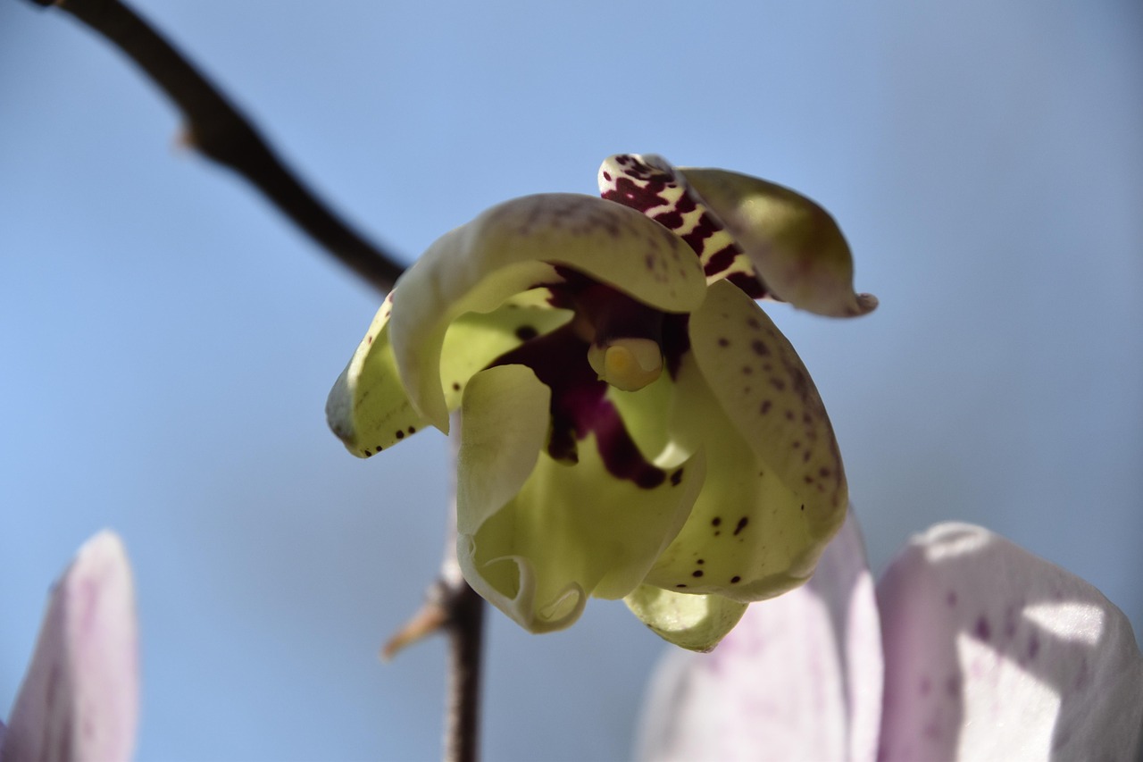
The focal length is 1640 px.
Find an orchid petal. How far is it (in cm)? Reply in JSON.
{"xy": [752, 457], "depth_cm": 11.7}
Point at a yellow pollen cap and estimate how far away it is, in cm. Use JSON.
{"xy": [627, 363], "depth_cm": 11.9}
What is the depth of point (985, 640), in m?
0.143
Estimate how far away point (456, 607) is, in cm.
15.1
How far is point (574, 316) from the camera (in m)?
0.127
